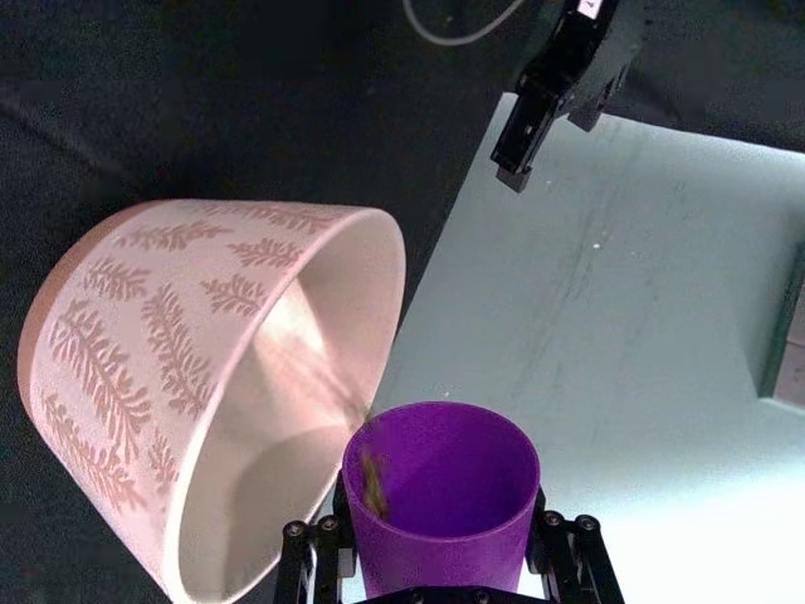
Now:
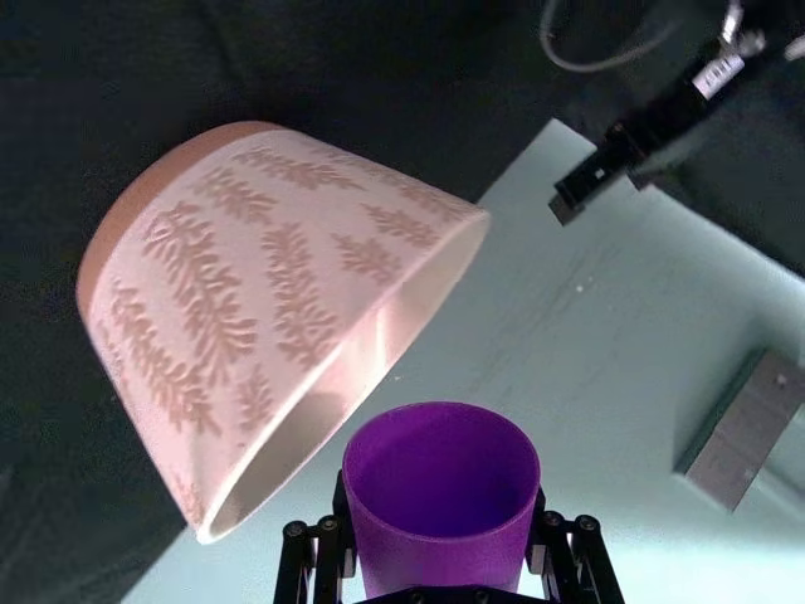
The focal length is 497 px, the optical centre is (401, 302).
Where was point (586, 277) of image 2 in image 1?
[599, 232]
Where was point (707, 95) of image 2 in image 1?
[593, 15]
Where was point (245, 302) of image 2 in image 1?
[136, 373]
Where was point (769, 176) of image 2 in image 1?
[746, 68]
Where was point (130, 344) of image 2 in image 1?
[66, 445]
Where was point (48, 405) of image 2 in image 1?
[54, 524]
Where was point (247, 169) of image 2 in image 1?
[125, 250]
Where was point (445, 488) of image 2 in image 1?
[426, 491]
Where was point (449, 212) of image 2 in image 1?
[318, 222]
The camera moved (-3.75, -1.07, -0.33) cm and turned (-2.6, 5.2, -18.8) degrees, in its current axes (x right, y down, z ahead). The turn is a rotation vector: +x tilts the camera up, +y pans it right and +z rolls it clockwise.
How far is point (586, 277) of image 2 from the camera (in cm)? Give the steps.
In image 1: (599, 232)
Lens distortion: small
With the camera's turn undone = (599, 232) rotated by (2.6, -5.2, 18.8) degrees = (565, 271)
Parallax in x = 565 - 586 = -21 px
Pixels from centre = 565 - 401 = 164 px
Depth = (focal length * move right - pixels from centre * move ahead) / parallax = (497 * (-3.75) - 164 * (-0.33)) / (-21) = (-1863.75 - (-54.12)) / (-21) = -1809.63 / (-21) = 86.2 cm
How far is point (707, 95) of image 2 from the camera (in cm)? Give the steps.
In image 1: (593, 15)
Lens distortion: small
With the camera's turn undone = (593, 15) rotated by (2.6, -5.2, 18.8) degrees = (631, 66)
Parallax in x = 631 - 707 = -76 px
Pixels from centre = 631 - 401 = 230 px
Depth = (focal length * move right - pixels from centre * move ahead) / parallax = (497 * (-3.75) - 230 * (-0.33)) / (-76) = (-1863.75 - (-75.9)) / (-76) = -1787.85 / (-76) = 23.5 cm
